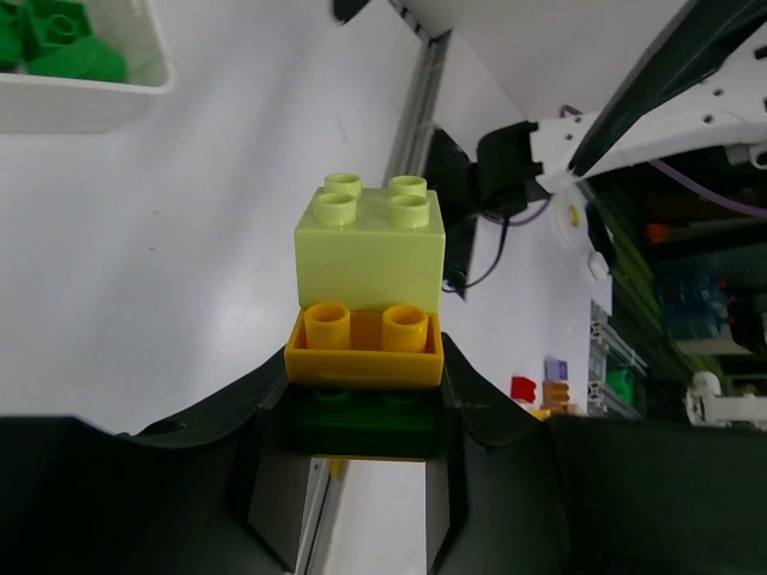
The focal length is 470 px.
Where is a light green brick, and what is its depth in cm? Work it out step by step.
Position in the image: (372, 264)
Edges: (295, 247), (443, 249)
Apparent size = √((443 − 295)² + (249 − 247)²) = 148 px
Real size ≈ 3.2 cm
Distance from the camera = focal length × real size ÷ apparent size = 470 × 3.2 ÷ 148 = 10.2 cm
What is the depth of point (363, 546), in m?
0.43
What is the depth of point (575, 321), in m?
0.84
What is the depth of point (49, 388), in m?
0.29
